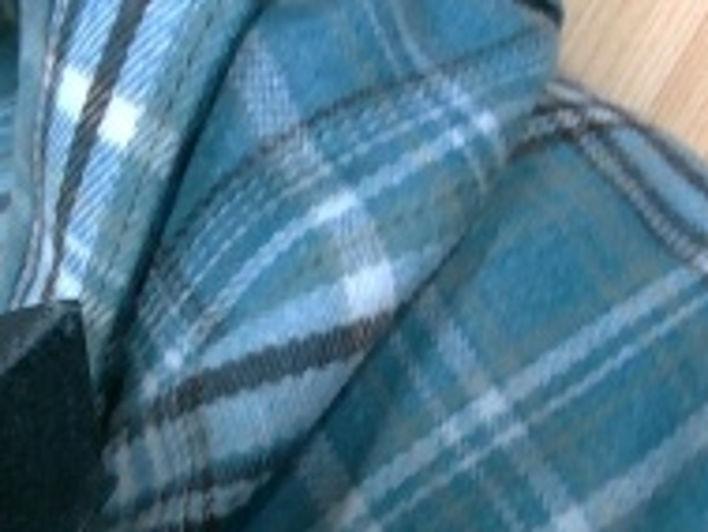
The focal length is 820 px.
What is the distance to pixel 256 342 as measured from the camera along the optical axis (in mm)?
109

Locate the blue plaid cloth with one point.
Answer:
(436,443)

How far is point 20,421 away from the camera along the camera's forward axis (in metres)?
0.081

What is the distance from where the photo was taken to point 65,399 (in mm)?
89

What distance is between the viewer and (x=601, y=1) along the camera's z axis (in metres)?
0.200

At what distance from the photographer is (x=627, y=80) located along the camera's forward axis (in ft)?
0.618

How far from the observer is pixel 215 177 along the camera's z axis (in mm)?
112
